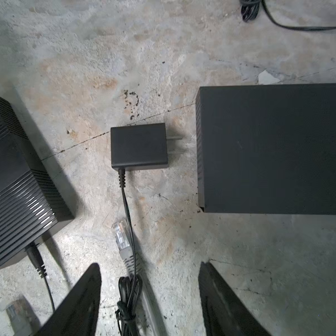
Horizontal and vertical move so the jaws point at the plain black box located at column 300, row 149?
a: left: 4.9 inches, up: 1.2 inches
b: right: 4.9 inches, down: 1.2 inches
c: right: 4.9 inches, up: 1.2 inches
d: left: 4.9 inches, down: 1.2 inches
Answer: c
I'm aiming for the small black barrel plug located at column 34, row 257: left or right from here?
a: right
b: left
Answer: b
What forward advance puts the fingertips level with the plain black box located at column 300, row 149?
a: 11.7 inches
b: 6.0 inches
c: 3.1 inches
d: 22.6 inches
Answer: c
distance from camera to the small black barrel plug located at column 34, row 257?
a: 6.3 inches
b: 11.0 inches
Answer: a
